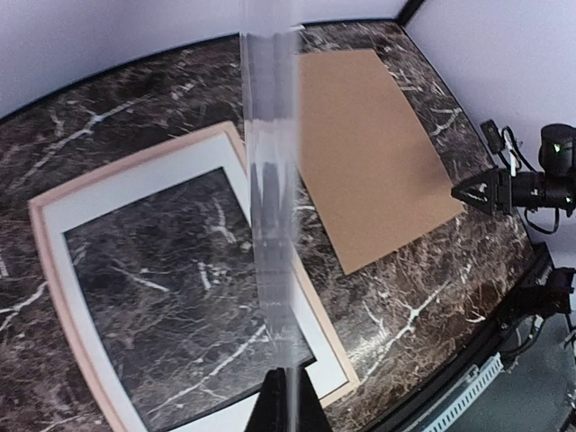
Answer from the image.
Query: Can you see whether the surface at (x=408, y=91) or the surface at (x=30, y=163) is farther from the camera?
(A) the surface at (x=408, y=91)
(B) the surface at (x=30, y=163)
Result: A
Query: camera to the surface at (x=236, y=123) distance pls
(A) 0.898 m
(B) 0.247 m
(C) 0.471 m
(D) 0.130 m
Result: C
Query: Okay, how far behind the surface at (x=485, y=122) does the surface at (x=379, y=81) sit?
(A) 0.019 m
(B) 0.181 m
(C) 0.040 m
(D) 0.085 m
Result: B
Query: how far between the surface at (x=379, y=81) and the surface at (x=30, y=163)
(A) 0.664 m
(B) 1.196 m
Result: A
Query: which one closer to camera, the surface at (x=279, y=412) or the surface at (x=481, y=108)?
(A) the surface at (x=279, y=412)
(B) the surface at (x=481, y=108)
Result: A
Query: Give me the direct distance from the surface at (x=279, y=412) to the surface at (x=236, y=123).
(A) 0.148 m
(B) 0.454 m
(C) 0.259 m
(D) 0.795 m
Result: B
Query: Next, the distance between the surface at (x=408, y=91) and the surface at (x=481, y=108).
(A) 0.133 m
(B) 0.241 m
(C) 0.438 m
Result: B
